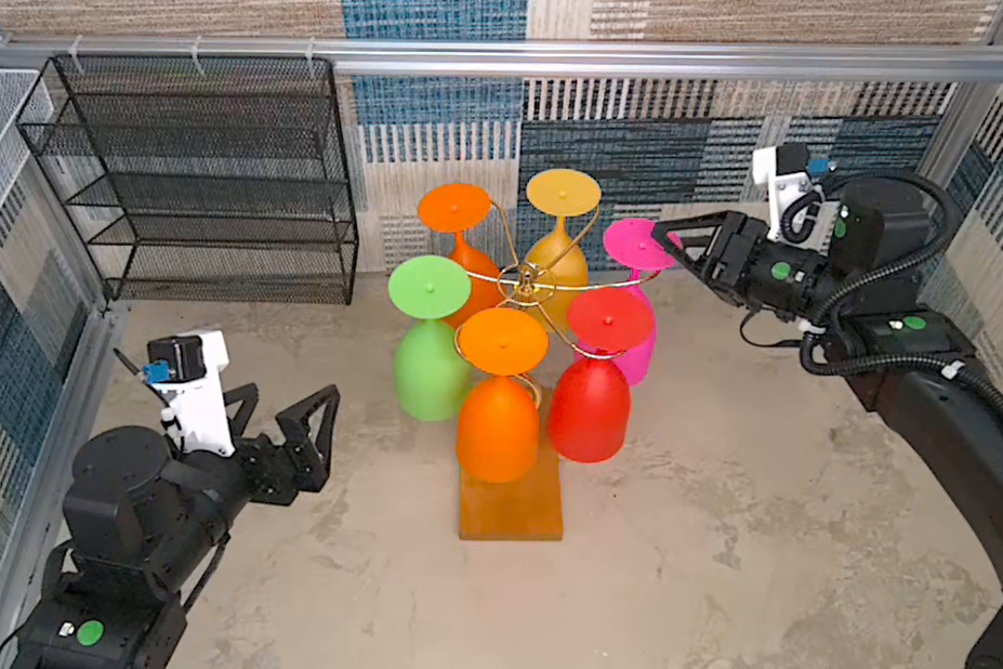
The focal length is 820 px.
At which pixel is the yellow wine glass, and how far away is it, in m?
(556, 270), 0.901 m
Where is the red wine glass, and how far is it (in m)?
(590, 392), 0.777 m
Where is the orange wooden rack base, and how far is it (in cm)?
(530, 509), 97.0 cm
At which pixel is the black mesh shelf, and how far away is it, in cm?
(185, 179), 112.6 cm
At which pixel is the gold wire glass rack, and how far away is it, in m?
(524, 276), 0.777 m
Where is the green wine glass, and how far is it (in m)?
(429, 290), 0.752 m
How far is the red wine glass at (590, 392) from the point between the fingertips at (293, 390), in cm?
27.6
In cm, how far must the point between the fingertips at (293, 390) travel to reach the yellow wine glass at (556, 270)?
34.3
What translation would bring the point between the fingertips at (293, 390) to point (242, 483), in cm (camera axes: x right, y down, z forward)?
-1.9, 6.5, -9.1
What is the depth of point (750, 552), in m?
0.95
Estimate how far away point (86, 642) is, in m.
0.49
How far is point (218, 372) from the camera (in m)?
0.60
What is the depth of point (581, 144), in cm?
110.8
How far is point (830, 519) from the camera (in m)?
0.98
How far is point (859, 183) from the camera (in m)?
0.66
